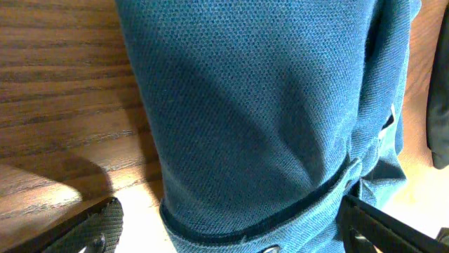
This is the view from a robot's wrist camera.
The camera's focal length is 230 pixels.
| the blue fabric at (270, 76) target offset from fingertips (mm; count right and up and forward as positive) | [+16, +54, +5] |
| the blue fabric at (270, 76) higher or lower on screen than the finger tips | higher |
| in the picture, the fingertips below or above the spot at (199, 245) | above |
